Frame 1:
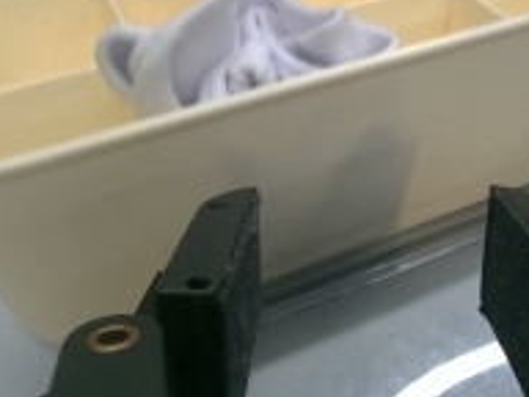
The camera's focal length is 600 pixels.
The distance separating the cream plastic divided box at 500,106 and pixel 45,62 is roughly 6.7 in.
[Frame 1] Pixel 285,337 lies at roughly 6.7 in from the camera.
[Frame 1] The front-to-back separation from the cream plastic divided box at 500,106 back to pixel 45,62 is 3.1 in.
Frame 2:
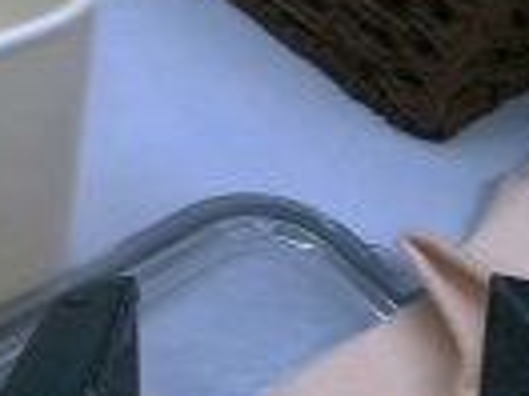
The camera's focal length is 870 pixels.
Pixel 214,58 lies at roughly 10.7 in from the camera.
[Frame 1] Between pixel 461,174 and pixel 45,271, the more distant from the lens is pixel 461,174.
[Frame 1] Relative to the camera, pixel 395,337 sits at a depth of 6.6 in.
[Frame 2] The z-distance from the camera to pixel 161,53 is 10.6 in.
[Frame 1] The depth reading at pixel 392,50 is 5.2 in.
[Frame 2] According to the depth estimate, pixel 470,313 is 7.8 in from the camera.
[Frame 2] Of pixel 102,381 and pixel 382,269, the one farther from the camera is pixel 382,269.
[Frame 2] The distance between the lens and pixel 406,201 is 9.6 in.
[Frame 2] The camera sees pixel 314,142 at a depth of 10.0 in.
